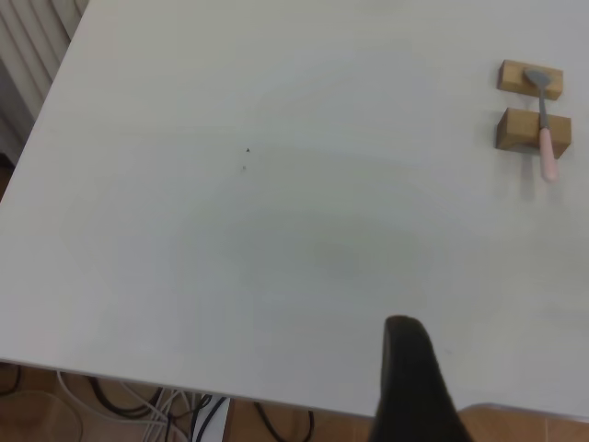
**Question:** Estimate, in the real 3D scene, the distance from pixel (256, 284) to pixel (440, 263). Measure in metres. Answer in JSON.
**Answer:** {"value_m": 0.167}

**Question:** Find the distance between pixel (256, 284) and the camera. Measure in metres. Answer in JSON.
**Answer:** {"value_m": 0.499}

**Question:** Please compare pixel (294, 119) and pixel (166, 306) and say which is nearer to the camera. Answer in JSON.
**Answer:** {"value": "pixel (166, 306)"}

**Question:** what is distance of pixel (185, 63) to the camera
Measure in metres. Answer in JSON.
**Answer:** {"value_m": 0.613}

**Question:** Compute the depth of pixel (440, 263) in camera coordinates. Measure in metres. Answer in JSON.
**Answer:** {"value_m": 0.510}

**Question:** Which has the lower depth value, pixel (37, 395) or pixel (526, 86)? Answer in JSON.
**Answer:** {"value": "pixel (526, 86)"}

**Question:** How far would I have to move to get from pixel (294, 119) to pixel (37, 395) in a straight line, in metres? Answer in JSON.
**Answer:** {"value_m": 1.158}

**Question:** Not the pixel distance, the real one: how far is pixel (185, 63) from pixel (526, 86), in metres? Answer in JSON.
**Answer:** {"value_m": 0.362}

